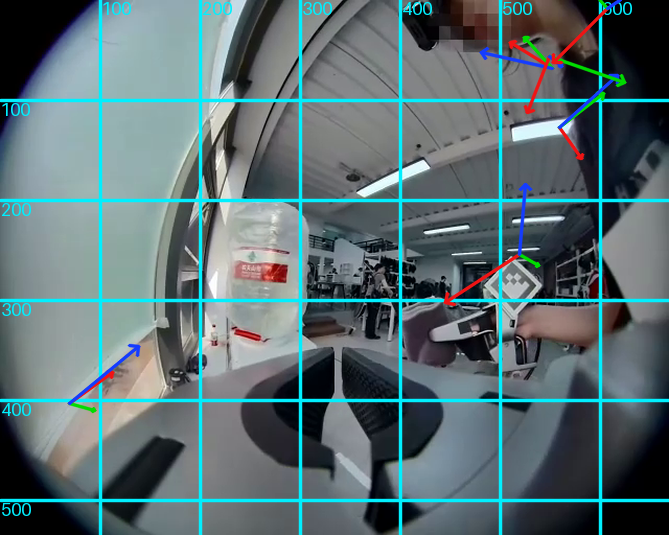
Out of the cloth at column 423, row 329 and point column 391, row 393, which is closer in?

Point column 391, row 393.

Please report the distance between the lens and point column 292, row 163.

2.18 m.

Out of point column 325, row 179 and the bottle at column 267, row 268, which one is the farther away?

Point column 325, row 179.

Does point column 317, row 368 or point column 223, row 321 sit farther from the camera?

Point column 223, row 321.

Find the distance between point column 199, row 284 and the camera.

1.28 m.

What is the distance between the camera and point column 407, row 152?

1.73 m.

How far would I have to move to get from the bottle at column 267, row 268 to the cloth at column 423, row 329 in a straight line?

0.42 m.

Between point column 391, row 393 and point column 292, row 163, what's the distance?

2.83 m.

